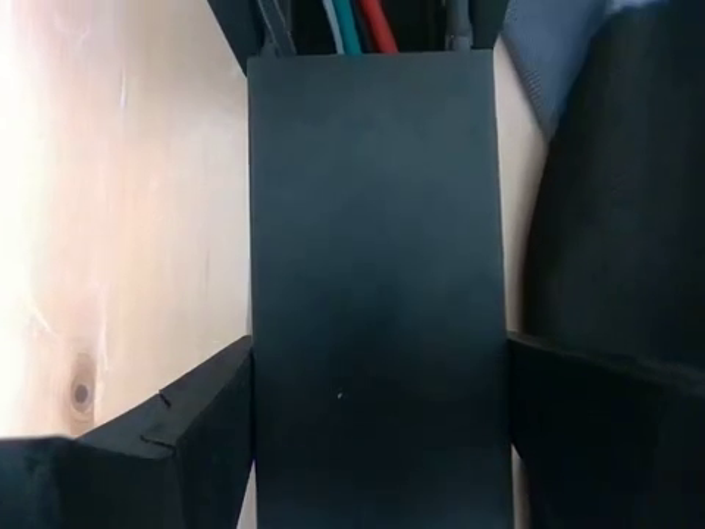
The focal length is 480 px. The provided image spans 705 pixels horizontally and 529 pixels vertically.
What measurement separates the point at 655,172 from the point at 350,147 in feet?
0.317

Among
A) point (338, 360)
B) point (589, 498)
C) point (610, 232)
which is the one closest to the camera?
point (589, 498)

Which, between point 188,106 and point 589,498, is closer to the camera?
point 589,498

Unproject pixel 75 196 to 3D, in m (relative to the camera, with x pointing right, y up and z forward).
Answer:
(-0.086, 0.021, 0.144)

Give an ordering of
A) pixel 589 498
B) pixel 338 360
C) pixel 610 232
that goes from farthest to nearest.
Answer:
1. pixel 610 232
2. pixel 338 360
3. pixel 589 498

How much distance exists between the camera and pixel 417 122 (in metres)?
0.097

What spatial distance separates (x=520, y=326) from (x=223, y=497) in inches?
4.06

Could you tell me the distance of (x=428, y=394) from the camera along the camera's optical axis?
92 millimetres

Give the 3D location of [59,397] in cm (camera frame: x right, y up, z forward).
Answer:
(-8.9, -4.0, 13.9)

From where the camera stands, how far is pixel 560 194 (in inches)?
5.49

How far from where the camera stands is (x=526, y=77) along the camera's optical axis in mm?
149

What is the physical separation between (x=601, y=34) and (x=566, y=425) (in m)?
0.122

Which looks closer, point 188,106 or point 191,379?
point 191,379

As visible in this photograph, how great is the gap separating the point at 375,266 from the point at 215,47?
0.099 metres

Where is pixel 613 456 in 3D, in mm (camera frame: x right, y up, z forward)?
(35, -26, 66)

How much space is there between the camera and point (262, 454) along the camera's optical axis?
9.1 cm

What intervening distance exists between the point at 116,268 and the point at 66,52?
2.76 inches

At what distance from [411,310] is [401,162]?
29mm

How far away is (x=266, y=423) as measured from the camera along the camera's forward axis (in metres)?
0.091

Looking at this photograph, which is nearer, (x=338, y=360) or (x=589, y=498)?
(x=589, y=498)

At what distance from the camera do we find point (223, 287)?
0.144m

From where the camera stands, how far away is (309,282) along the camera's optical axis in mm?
94

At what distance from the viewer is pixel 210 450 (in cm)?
6.6
